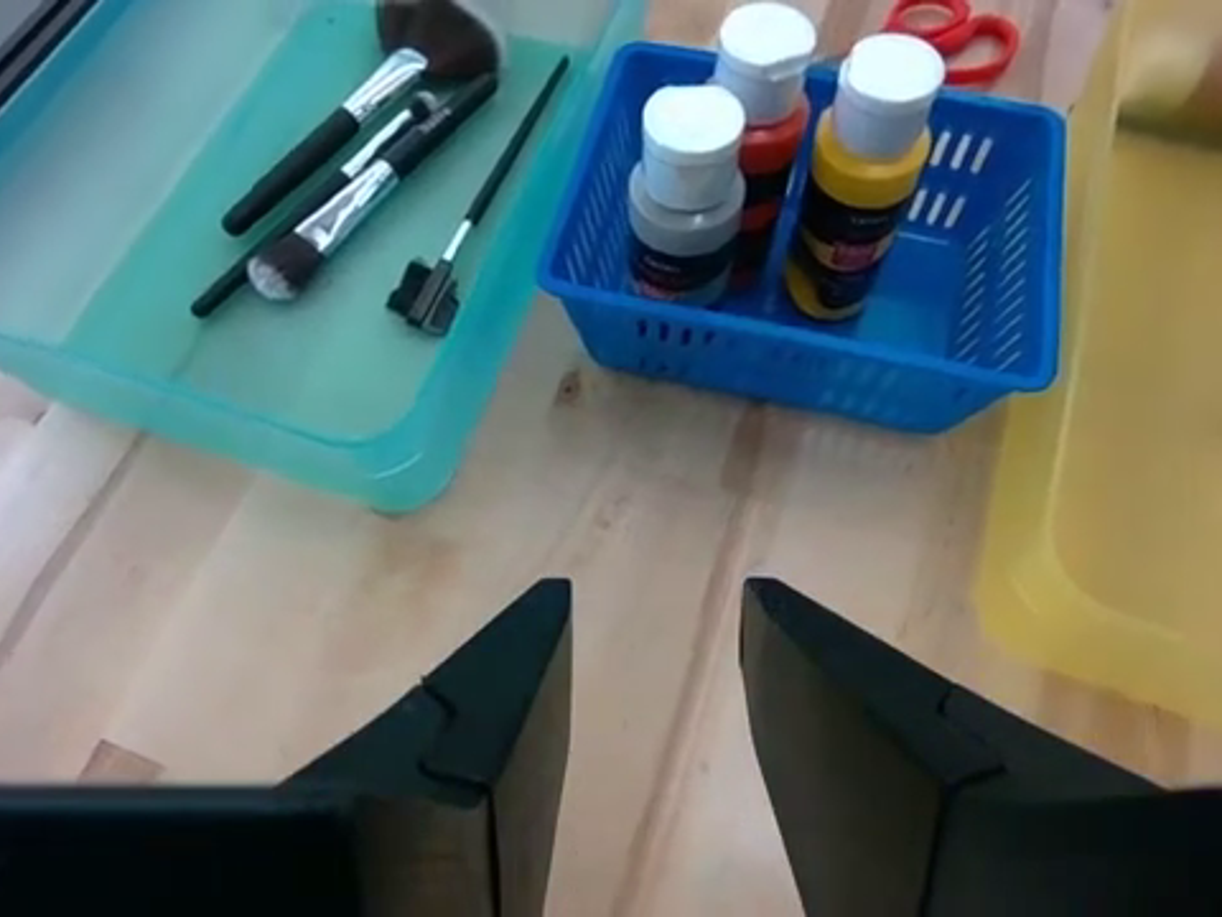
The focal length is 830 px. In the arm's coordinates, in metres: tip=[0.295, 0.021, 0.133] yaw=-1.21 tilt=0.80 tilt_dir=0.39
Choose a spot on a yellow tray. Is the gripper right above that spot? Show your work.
Yellow tray: pixel (1185, 582)
Going straight down, the gripper lands at: (637, 751)
Offset right in the picture ≈ 0.175 m
Offset up in the picture ≈ 0.048 m
Picture right, in the arm's axes = (cos(yaw), sin(yaw)) = (cos(-1.21), sin(-1.21)) = (0.353, -0.936)
Picture up, in the arm's axes = (-sin(yaw), cos(yaw)) = (0.936, 0.353)
Move = offset right × picture right + offset up × picture up = 0.175 × (0.353, -0.936) + 0.048 × (0.936, 0.353) = (0.107, -0.147) m
New position = tip + move = (0.295, 0.021) + (0.107, -0.147) = (0.402, -0.126) m
Length of the move = √(0.107² + (-0.147)²) = 0.182 m
Lined up (within 0.02 m)? 0.182 ≥ 0.02, so no
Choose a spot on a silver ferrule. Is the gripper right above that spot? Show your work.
Silver ferrule: pixel (400, 72)
Going straight down, the gripper lands at: (637, 751)
Offset right in the picture ≈ -0.094 m
Offset up in the picture ≈ 0.278 m
Picture right, in the arm's axes = (cos(yaw), sin(yaw)) = (cos(-1.21), sin(-1.21)) = (0.353, -0.936)
Picture up, in the arm's axes = (-sin(yaw), cos(yaw)) = (0.936, 0.353)
Move = offset right × picture right + offset up × picture up = -0.094 × (0.353, -0.936) + 0.278 × (0.936, 0.353) = (0.227, 0.186) m
New position = tip + move = (0.295, 0.021) + (0.227, 0.186) = (0.522, 0.207) m
Length of the move = √(0.227² + 0.186²) = 0.293 m
Lined up (within 0.02 m)? 0.293 ≥ 0.02, so no
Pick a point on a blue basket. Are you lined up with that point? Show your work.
Blue basket: pixel (971, 227)
Going straight down, the gripper lands at: (637, 751)
Offset right in the picture ≈ 0.130 m
Offset up in the picture ≈ 0.182 m
Picture right, in the arm's axes = (cos(yaw), sin(yaw)) = (cos(-1.21), sin(-1.21)) = (0.353, -0.936)
Picture up, in the arm's axes = (-sin(yaw), cos(yaw)) = (0.936, 0.353)
Move = offset right × picture right + offset up × picture up = 0.130 × (0.353, -0.936) + 0.182 × (0.936, 0.353) = (0.216, -0.057) m
New position = tip + move = (0.295, 0.021) + (0.216, -0.057) = (0.511, -0.036) m
Length of the move = √(0.216² + (-0.057)²) = 0.223 m
Lined up (within 0.02 m)? 0.223 ≥ 0.02, so no
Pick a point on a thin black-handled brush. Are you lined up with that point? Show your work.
Thin black-handled brush: pixel (421, 301)
Going straight down, the gripper lands at: (637, 751)
Offset right in the picture ≈ -0.076 m
Offset up in the picture ≈ 0.159 m
Picture right, in the arm's axes = (cos(yaw), sin(yaw)) = (cos(-1.21), sin(-1.21)) = (0.353, -0.936)
Picture up, in the arm's axes = (-sin(yaw), cos(yaw)) = (0.936, 0.353)
Move = offset right × picture right + offset up × picture up = -0.076 × (0.353, -0.936) + 0.159 × (0.936, 0.353) = (0.122, 0.127) m
New position = tip + move = (0.295, 0.021) + (0.122, 0.127) = (0.417, 0.148) m
Length of the move = √(0.122² + 0.127²) = 0.176 m
Lined up (within 0.02 m)? 0.176 ≥ 0.02, so no
